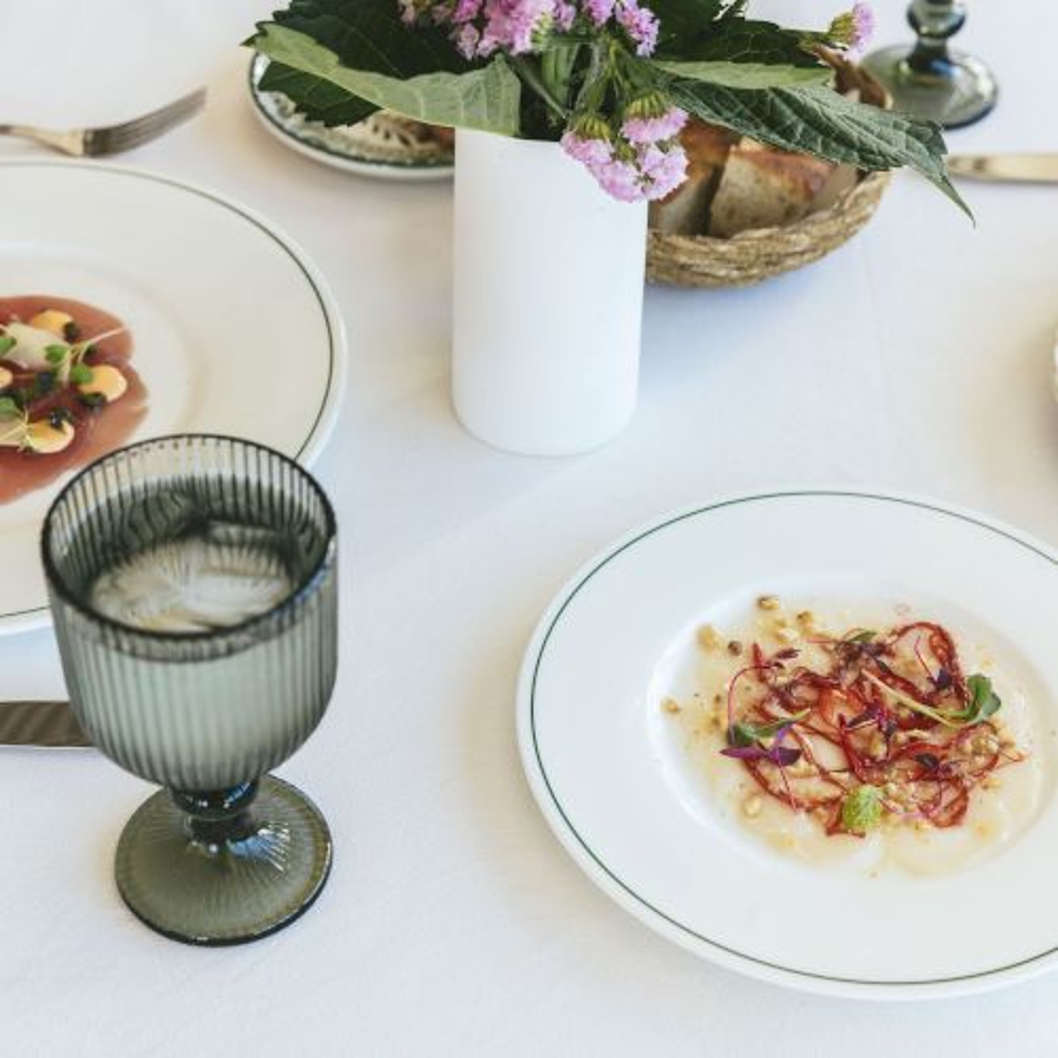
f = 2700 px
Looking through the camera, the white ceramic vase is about 1.1m away.
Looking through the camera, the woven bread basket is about 1.2m away.
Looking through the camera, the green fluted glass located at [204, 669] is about 0.9m away.
